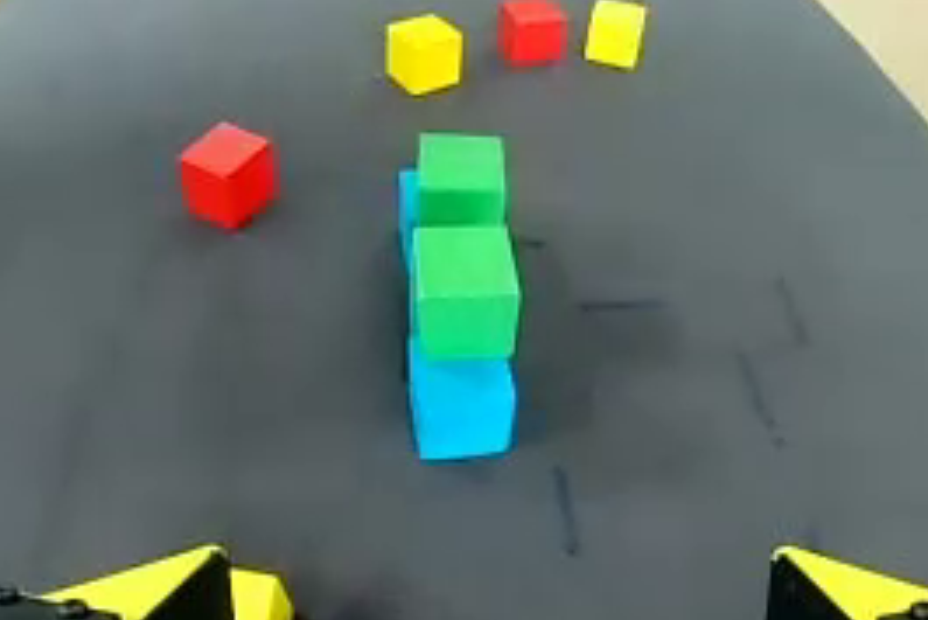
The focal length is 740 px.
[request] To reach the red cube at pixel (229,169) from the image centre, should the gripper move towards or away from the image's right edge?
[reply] away from
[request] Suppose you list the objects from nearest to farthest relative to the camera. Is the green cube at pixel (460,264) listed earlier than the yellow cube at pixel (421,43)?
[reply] yes
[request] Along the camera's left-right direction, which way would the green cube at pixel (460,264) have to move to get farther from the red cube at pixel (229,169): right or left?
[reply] right
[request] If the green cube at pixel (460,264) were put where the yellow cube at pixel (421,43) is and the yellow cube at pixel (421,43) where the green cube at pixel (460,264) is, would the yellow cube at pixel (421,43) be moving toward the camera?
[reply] yes
